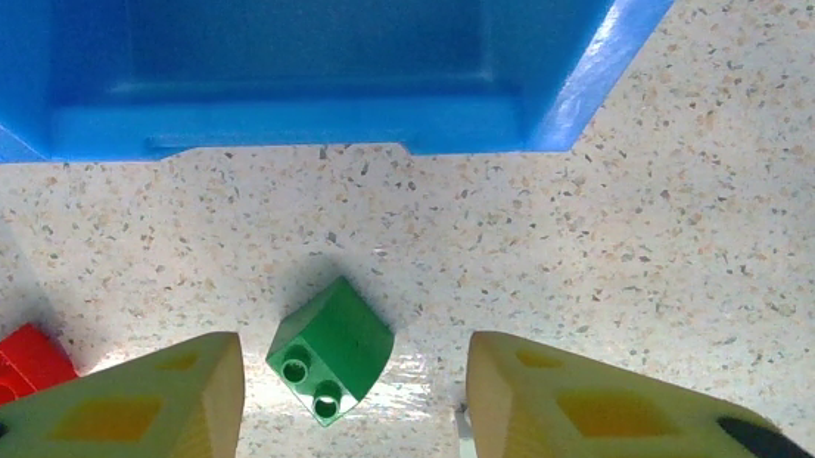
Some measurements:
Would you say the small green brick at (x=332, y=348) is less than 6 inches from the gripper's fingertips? yes
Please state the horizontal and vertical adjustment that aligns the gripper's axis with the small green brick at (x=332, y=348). left 0.2 inches, down 2.9 inches
